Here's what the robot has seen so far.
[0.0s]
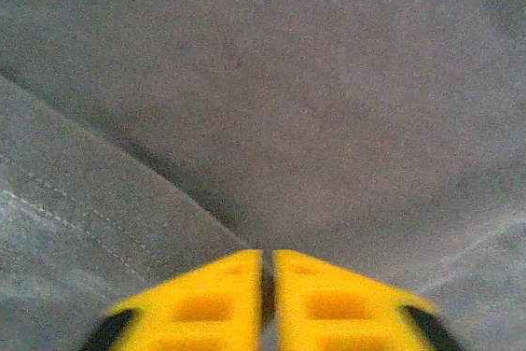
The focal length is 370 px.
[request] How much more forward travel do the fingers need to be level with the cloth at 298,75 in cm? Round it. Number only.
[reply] 3
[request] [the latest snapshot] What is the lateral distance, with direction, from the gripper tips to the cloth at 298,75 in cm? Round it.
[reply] right 1
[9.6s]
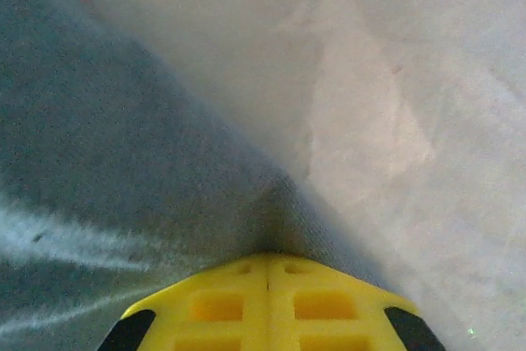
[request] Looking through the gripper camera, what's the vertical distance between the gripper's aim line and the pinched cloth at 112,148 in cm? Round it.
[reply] up 4
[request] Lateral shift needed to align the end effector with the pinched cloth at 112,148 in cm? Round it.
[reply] left 3
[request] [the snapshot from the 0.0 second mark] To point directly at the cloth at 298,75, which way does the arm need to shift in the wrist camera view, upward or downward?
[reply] up
